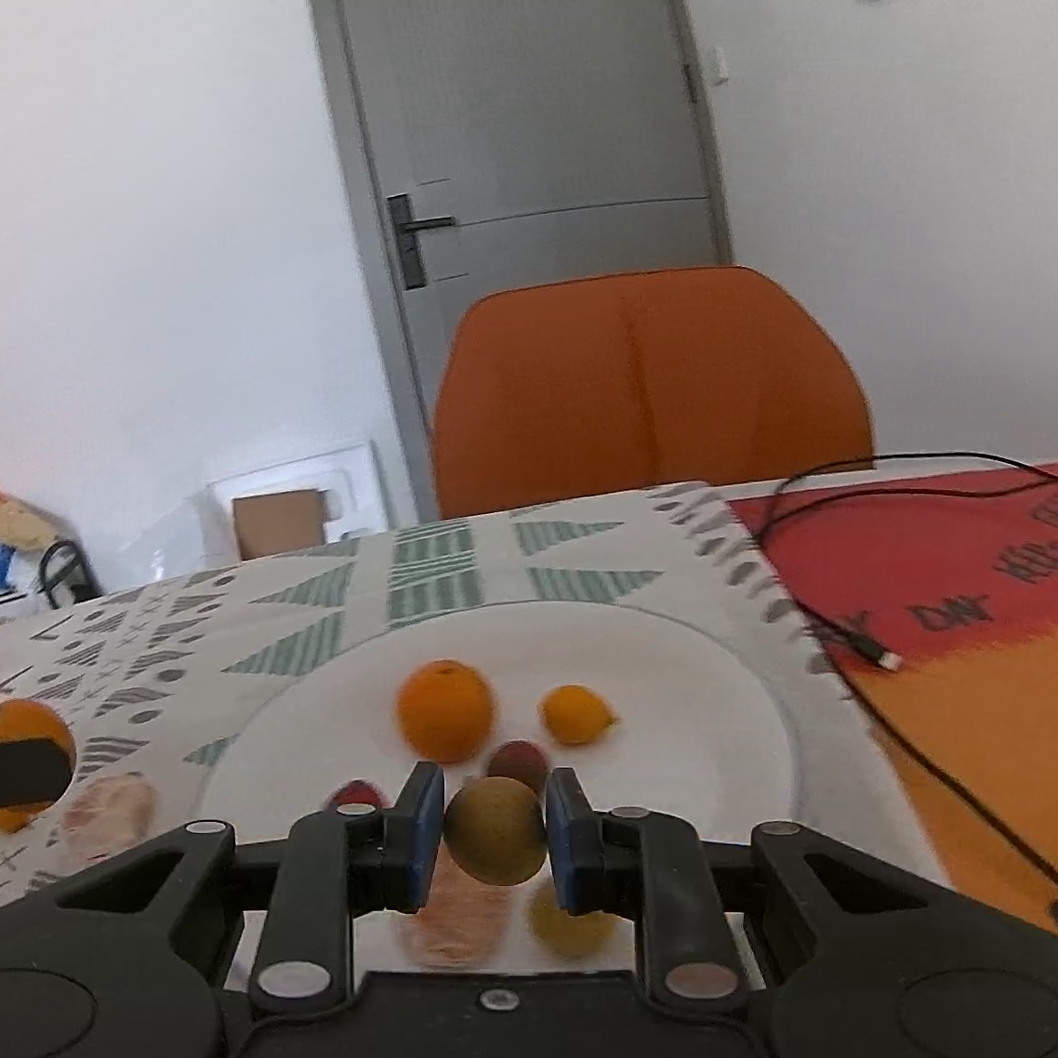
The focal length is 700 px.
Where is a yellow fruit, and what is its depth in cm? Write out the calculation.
Pixel: (575, 715)
Edges: (553, 690), (596, 739)
Size in the image = √((596 − 553)² + (739 − 690)²) = 65 px
Real size ≈ 2.6 cm
Depth = focal length × real size / size in the image = 700 × 2.6 / 65 = 28.0 cm
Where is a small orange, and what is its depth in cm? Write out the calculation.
Pixel: (445, 703)
Edges: (444, 660), (444, 763)
Size in the image = 763 − 660 = 103 px
Real size ≈ 4.1 cm
Depth = focal length × real size / size in the image = 700 × 4.1 / 103 = 27.9 cm
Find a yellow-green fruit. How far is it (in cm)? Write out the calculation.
Pixel: (492, 820)
Edges: (494, 777), (494, 884)
Size in the image = 884 − 777 = 107 px
Real size ≈ 1.9 cm
Depth = focal length × real size / size in the image = 700 × 1.9 / 107 = 12.4 cm
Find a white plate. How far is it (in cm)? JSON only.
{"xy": [699, 745], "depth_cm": 23.8}
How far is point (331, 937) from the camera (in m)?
0.063
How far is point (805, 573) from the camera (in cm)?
38.3
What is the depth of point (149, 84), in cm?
120.3
